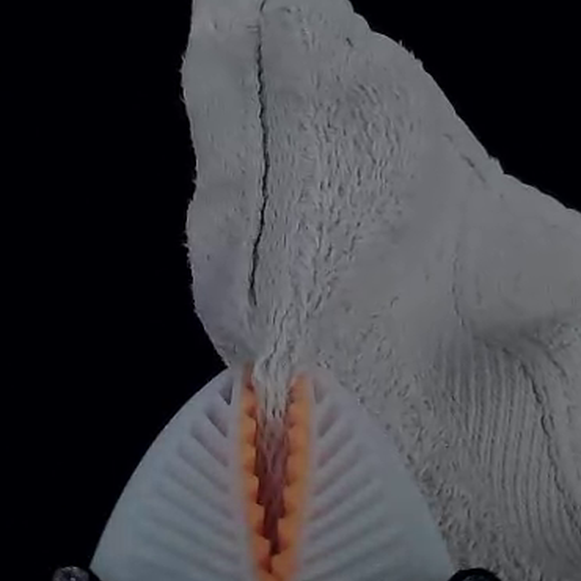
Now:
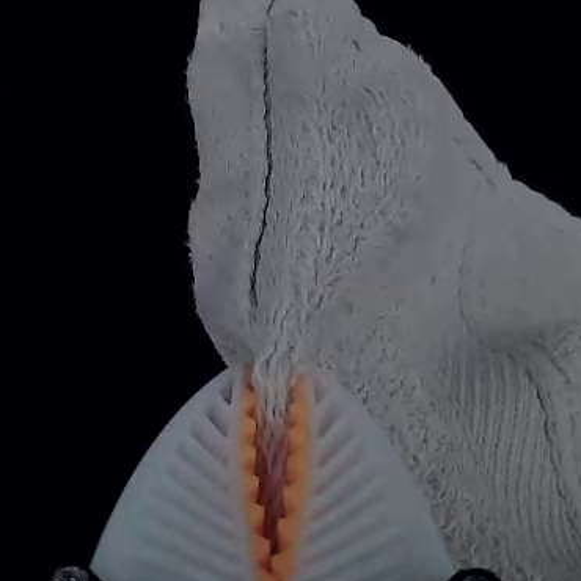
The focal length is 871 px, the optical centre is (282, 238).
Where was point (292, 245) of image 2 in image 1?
[291, 238]
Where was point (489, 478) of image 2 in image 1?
[487, 471]
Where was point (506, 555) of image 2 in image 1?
[504, 550]
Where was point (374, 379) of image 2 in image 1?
[373, 372]
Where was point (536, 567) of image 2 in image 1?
[534, 561]
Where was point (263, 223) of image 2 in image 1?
[260, 223]
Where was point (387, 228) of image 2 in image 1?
[383, 227]
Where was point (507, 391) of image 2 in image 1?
[507, 385]
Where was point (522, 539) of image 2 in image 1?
[520, 533]
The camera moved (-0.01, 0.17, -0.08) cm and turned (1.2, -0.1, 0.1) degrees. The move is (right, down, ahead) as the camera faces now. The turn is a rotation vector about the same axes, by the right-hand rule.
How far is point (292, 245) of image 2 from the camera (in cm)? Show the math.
Same point in image 1: (291, 238)
Lens distortion: small
Without the rotation = (291, 238) rotated by (-1.2, 0.1, -0.1) degrees = (293, 256)
Disparity in y = 256 - 245 = 11 px
Pixels from centre = 256 - 238 = 18 px
Depth = (focal length * move down - pixels from centre * move ahead) / disparity = (871 * 0.17 - 18 * (-0.08)) / 11 = (148.07 - (-1.44)) / 11 = 149.51 / 11 = 13.6 cm
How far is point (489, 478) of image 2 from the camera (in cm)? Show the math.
Same point in image 1: (487, 471)
Lens distortion: too large to triangulate
Depth: about 14.1 cm
